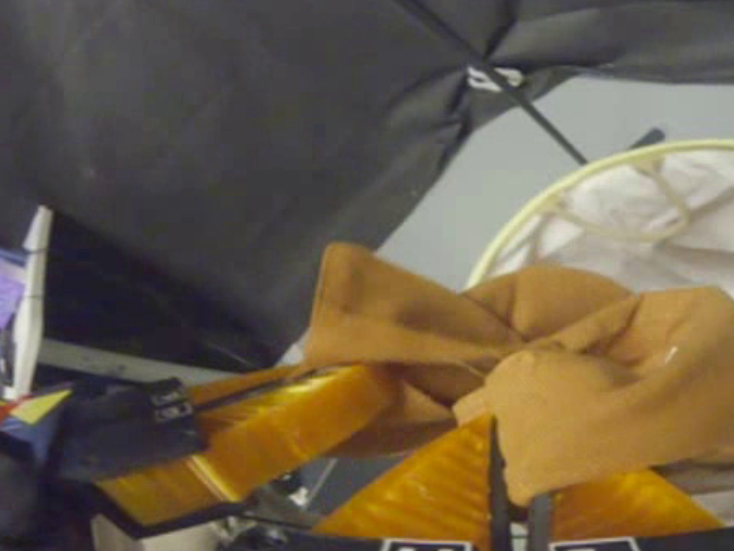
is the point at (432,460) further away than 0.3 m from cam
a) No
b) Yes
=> a
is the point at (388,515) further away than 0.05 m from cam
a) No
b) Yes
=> b
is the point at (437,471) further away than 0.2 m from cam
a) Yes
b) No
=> b
